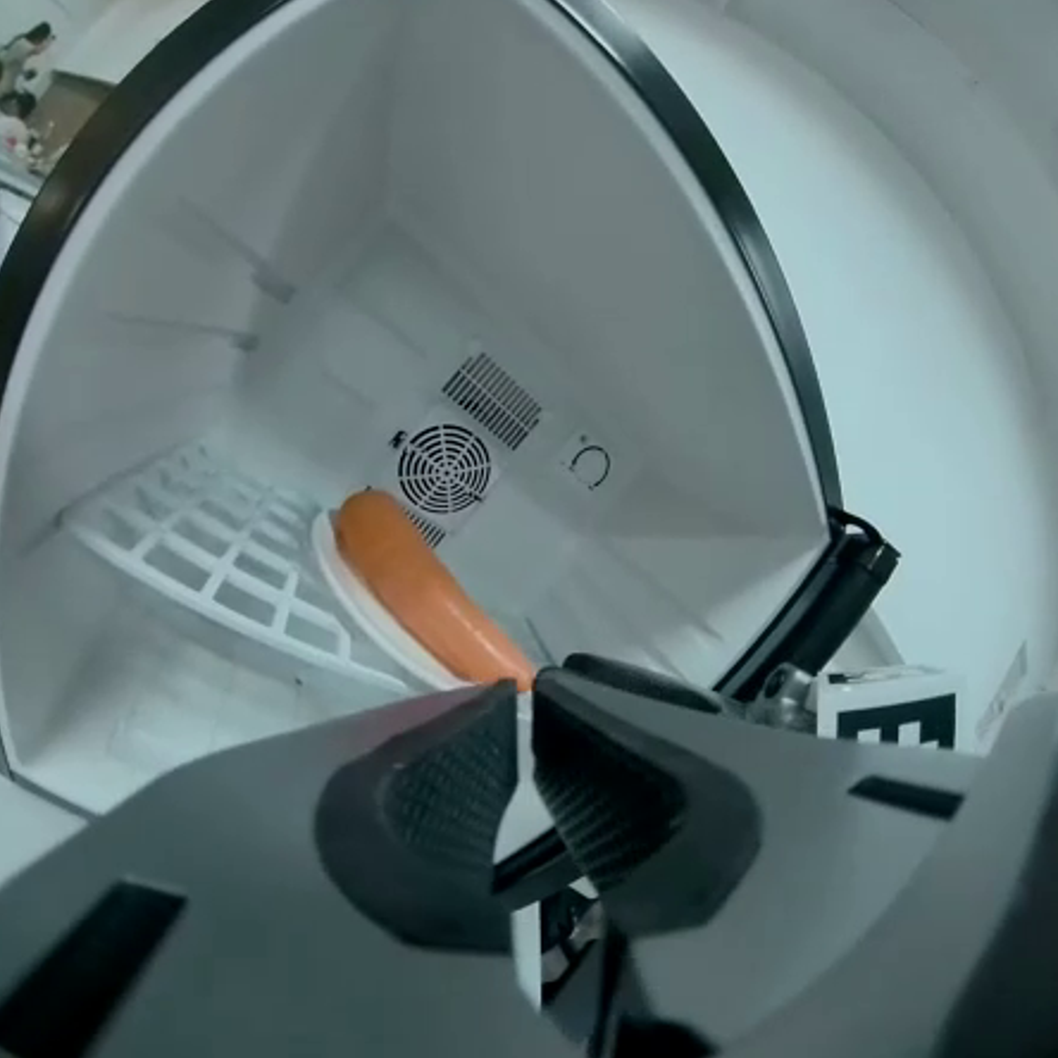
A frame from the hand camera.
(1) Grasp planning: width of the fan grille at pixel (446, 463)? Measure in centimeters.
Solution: Close to 8.4 centimeters.
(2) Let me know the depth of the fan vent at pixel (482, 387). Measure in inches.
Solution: I'd estimate 12.1 inches.
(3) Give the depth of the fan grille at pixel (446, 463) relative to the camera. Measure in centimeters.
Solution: I'd say 31.7 centimeters.
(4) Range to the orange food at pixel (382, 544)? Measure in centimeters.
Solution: Roughly 22.2 centimeters from the viewpoint.
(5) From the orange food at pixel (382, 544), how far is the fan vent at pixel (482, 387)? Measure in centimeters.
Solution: Just about 16.3 centimeters.
